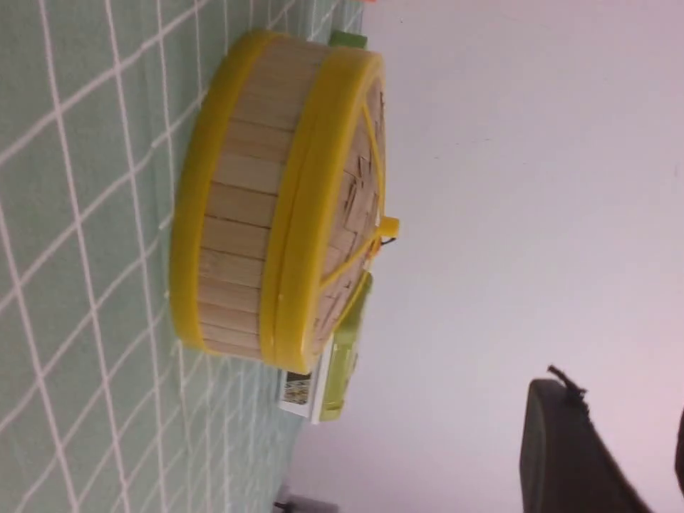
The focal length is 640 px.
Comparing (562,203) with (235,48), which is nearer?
(235,48)

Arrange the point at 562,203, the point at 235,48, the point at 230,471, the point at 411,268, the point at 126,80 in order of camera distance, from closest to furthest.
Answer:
the point at 126,80 → the point at 235,48 → the point at 230,471 → the point at 562,203 → the point at 411,268

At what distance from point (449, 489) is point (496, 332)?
0.391 metres

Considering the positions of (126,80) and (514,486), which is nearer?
(126,80)

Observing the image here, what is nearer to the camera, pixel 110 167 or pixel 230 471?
pixel 110 167

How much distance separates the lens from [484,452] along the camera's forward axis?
1.140 metres

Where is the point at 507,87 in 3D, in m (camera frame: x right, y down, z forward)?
(0.203, -0.207, 0.782)

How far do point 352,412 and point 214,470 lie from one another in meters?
0.592

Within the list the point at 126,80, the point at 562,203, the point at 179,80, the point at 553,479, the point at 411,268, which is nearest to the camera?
the point at 553,479

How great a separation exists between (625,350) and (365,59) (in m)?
0.753

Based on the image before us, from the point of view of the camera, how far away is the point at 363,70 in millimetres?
371

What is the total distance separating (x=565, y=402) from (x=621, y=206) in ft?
2.656

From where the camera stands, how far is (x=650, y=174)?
0.803 metres

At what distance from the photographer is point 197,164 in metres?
0.341

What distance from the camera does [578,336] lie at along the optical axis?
962 mm

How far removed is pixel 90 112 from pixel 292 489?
1191mm

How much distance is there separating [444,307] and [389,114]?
0.322 metres

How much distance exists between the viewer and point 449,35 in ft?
2.504

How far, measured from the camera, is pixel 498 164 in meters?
0.840

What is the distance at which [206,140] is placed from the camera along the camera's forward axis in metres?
0.342

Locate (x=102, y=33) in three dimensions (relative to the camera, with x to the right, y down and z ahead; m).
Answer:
(-0.084, -0.079, 0.235)

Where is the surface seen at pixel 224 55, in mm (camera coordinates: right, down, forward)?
(-65, -111, 363)

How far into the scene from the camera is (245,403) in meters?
0.662
